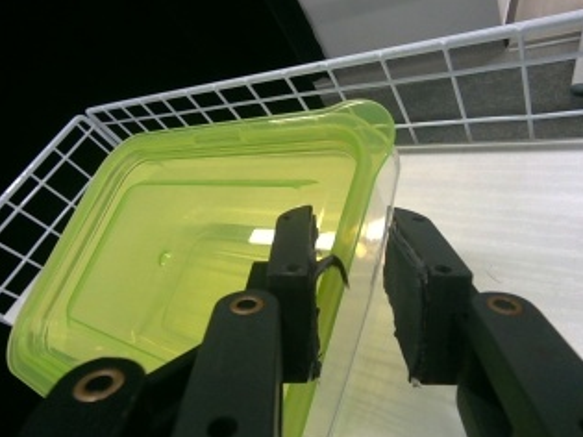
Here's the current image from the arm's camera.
In this picture, how far from the camera is point 528,202? Round it.
14 cm
In this picture, how far from the camera is point 411,195? Round it.
17 cm
In this picture, how far from the camera is point 74,86? Round it.
109 cm
In this picture, how far from the camera is point 546,93? Round it.
125 cm
In this picture, how far from the camera is point 498,200? Round it.
15 cm
In this picture, how far from the camera is point 58,113? Round it.
107 cm
From the camera, how far is point 524,215? Round it.
14 cm
Report the point-to-point distance between point 546,93 and point 528,202. Round it.
139 cm
